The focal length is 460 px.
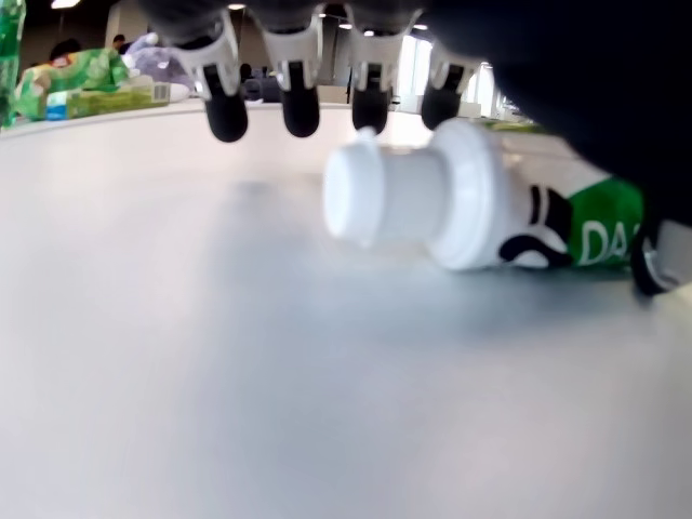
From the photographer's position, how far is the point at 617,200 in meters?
0.08

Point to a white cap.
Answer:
(372, 201)
